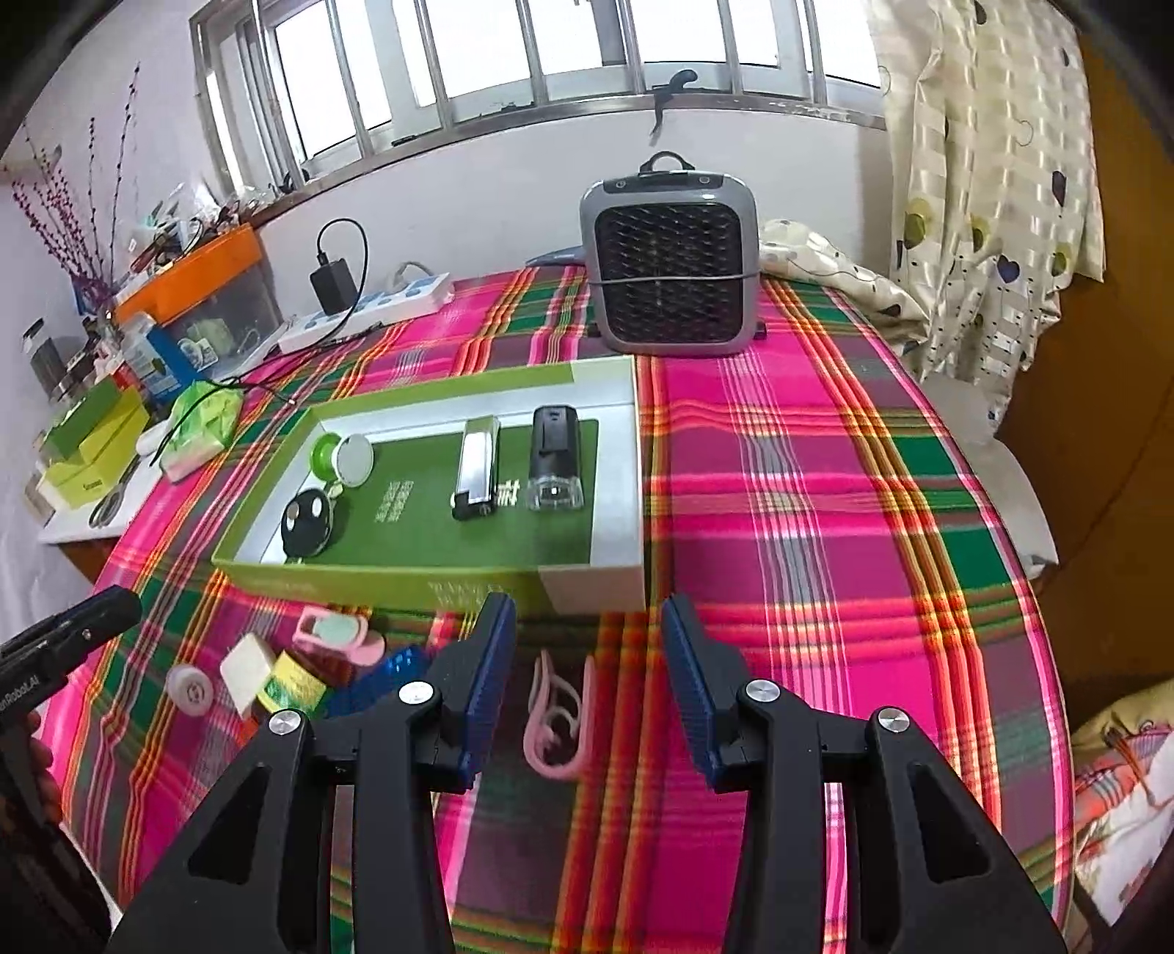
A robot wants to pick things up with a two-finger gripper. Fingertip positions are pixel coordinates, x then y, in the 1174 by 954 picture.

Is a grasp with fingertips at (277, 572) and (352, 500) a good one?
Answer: No

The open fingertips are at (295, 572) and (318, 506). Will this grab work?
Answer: Yes

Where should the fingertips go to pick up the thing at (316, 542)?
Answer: [[280, 540], [355, 525]]

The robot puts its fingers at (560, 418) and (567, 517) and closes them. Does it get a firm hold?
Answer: Yes

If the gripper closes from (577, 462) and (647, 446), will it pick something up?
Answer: No

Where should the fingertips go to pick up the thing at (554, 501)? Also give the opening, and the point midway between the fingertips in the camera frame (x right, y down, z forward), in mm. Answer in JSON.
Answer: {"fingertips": [[517, 470], [603, 459]], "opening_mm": 47, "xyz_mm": [-13, -15, 241]}

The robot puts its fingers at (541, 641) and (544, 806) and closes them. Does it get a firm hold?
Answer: Yes

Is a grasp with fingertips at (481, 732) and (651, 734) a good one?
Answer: Yes

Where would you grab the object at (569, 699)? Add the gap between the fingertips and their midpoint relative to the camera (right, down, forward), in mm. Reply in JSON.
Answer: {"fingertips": [[506, 718], [624, 718]], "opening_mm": 44, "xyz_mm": [-7, 82, 149]}

